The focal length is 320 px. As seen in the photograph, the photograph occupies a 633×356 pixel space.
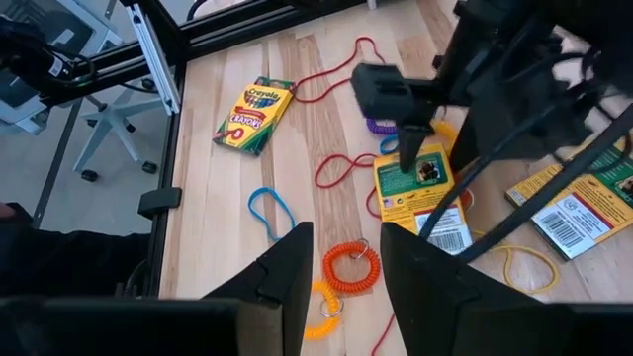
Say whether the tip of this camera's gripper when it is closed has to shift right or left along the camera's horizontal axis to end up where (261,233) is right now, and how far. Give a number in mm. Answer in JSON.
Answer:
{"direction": "left", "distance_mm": 71}

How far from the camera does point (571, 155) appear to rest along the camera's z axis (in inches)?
11.44

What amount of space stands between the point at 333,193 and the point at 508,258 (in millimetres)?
172

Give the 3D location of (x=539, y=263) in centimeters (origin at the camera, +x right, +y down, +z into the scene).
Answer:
(18.6, 7.0, 26.6)

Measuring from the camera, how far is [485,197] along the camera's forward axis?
30.2 cm

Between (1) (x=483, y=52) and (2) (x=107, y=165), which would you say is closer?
(1) (x=483, y=52)

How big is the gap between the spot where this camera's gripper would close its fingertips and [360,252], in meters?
0.210

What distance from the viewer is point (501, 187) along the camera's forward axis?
302 mm

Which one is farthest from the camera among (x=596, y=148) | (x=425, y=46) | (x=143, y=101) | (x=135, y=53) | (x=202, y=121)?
(x=143, y=101)

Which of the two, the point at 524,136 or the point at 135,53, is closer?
the point at 524,136

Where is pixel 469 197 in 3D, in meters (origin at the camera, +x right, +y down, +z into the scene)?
(0.145, 0.017, 0.306)

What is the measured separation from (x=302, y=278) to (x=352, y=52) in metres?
0.406

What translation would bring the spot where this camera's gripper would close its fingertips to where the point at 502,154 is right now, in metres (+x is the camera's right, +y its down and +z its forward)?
(0.106, -0.034, 0.092)

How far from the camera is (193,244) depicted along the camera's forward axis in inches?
14.42

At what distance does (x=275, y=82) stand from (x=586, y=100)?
1.116 ft

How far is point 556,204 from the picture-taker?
0.273 m

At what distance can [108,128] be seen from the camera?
5.464 feet

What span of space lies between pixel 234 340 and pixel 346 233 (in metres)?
0.292

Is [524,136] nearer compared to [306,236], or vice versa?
[306,236]

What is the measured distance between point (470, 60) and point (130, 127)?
6.262 feet

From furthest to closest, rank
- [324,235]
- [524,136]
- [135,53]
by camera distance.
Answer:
[135,53]
[324,235]
[524,136]

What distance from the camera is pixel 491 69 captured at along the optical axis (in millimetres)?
211

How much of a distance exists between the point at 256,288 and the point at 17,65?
0.669 metres

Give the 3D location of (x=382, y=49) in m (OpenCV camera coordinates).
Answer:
(0.086, -0.170, 0.421)

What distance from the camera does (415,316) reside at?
7.7 cm

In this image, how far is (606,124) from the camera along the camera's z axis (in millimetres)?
300

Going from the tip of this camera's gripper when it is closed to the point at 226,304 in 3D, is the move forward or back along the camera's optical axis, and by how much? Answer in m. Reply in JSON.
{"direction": "back", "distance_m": 0.073}
